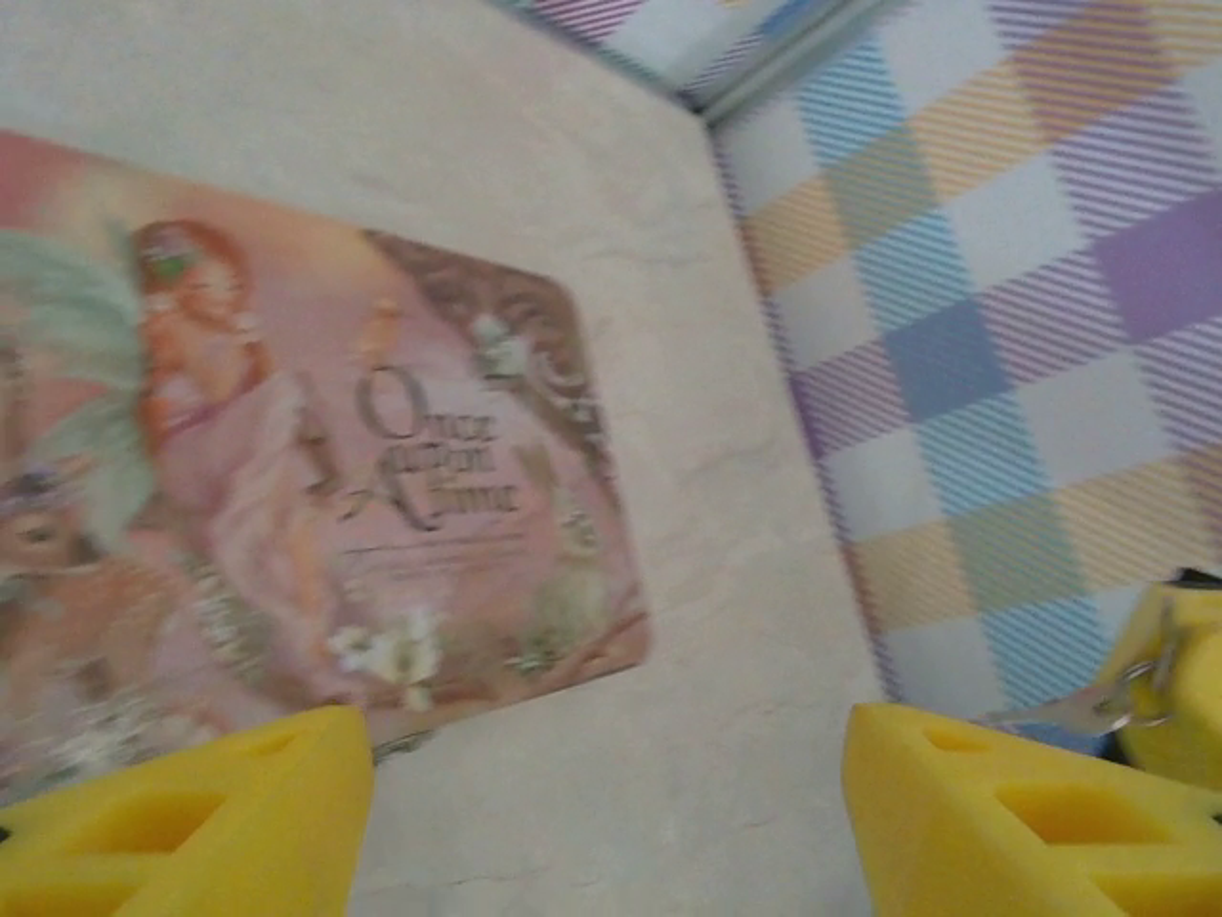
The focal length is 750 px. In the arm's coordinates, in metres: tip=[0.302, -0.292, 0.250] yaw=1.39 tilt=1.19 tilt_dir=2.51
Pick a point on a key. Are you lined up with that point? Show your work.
Key: pixel (1070, 713)
Going straight down, the gripper lands at: (169, 819)
Error right in the picture ~ 0.148 m
Error up in the picture ~ 0.021 m
Picture right, in the arm's axes = (cos(yaw), sin(yaw)) = (cos(1.39), sin(1.39)) = (0.180, 0.984)
Picture up, in the arm's axes = (-sin(yaw), cos(yaw)) = (-0.984, 0.180)
Move = error right * picture right + error up * picture up = 0.148 * (0.180, 0.984) + 0.021 * (-0.984, 0.180) = (0.006, 0.149) m
New position = tip + move = (0.302, -0.292) + (0.006, 0.149) = (0.308, -0.143) m
Length of the move = sqrt(0.006**2 + 0.149**2) = 0.149 m
Lined up (within 0.02 m)? 0.149 >= 0.02, so no
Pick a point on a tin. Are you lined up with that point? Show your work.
Tin: pixel (287, 499)
Going straight down, the gripper lands at: (169, 819)
Error right in the picture ~ 0.009 m
Error up in the picture ~ 0.087 m
Picture right, in the arm's axes = (cos(yaw), sin(yaw)) = (cos(1.39), sin(1.39)) = (0.180, 0.984)
Picture up, in the arm's axes = (-sin(yaw), cos(yaw)) = (-0.984, 0.180)
Move = error right * picture right + error up * picture up = 0.009 * (0.180, 0.984) + 0.087 * (-0.984, 0.180) = (-0.084, 0.025) m
New position = tip + move = (0.302, -0.292) + (-0.084, 0.025) = (0.218, -0.267) m
Length of the move = sqrt((-0.084)**2 + 0.025**2) = 0.088 m
Lined up (within 0.02 m)? 0.088 >= 0.02, so no
